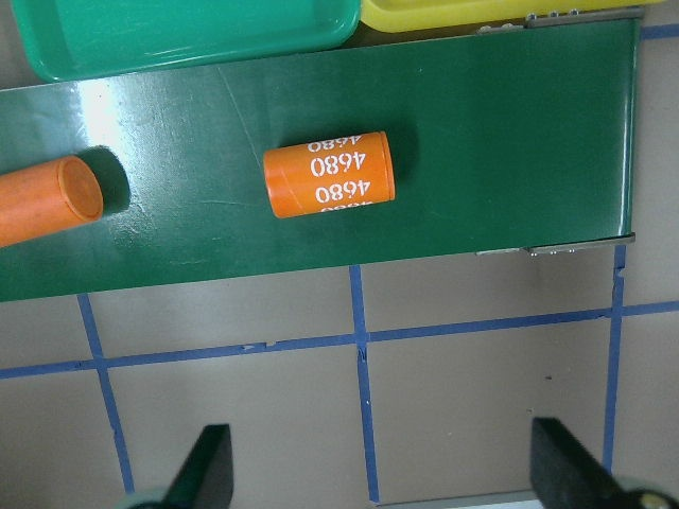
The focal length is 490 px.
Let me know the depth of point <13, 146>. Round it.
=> Roughly 0.34 m.
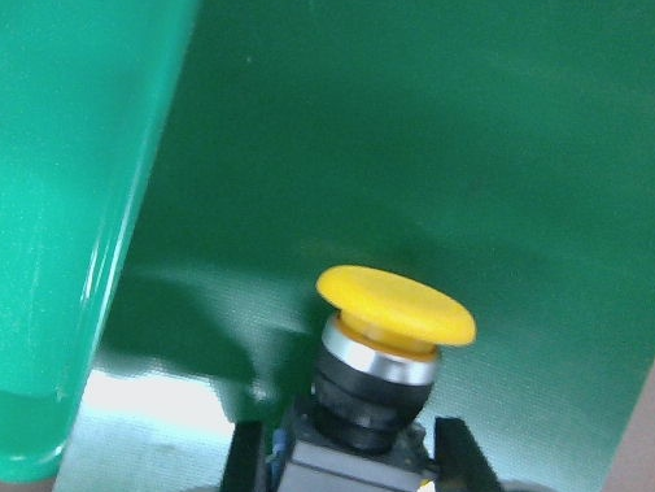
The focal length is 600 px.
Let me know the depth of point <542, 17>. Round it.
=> Roughly 0.16 m.
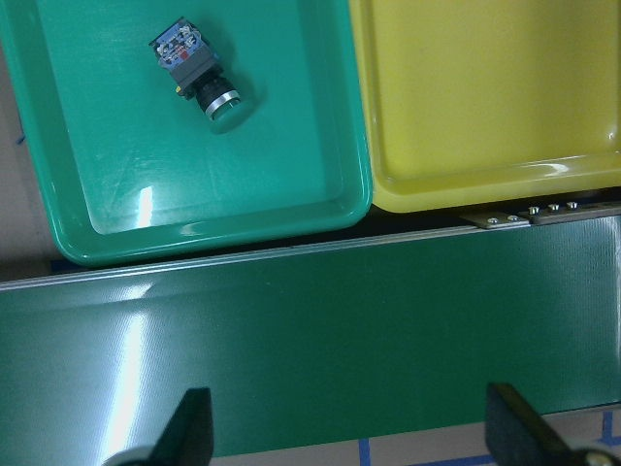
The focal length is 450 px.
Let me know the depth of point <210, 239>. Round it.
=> Roughly 0.35 m.
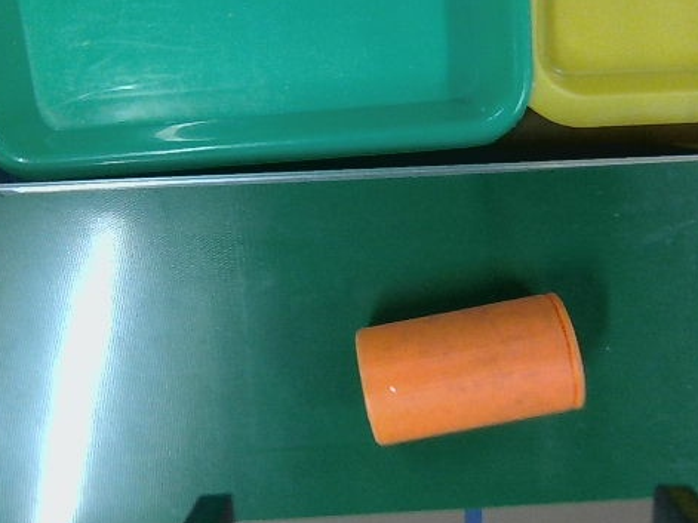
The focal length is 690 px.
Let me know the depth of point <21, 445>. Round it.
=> Roughly 0.30 m.
